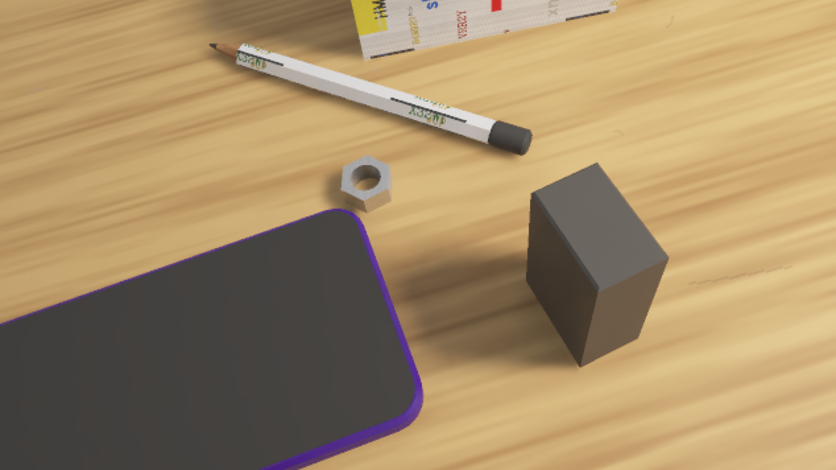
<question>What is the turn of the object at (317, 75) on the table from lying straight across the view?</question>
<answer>25°</answer>
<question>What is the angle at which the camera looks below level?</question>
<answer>60°</answer>
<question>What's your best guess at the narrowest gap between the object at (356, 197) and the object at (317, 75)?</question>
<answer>22 mm</answer>
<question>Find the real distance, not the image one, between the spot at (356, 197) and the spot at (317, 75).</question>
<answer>57 mm</answer>
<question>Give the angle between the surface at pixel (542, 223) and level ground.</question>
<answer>89°</answer>
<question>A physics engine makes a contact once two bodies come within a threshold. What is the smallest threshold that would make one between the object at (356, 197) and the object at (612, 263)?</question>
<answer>54 mm</answer>
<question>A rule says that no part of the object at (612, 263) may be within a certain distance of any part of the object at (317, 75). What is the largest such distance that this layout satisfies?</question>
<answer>41 mm</answer>
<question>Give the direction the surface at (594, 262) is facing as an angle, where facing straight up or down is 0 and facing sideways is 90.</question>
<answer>0°</answer>
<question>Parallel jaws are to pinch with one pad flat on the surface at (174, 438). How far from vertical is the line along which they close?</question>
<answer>0°</answer>
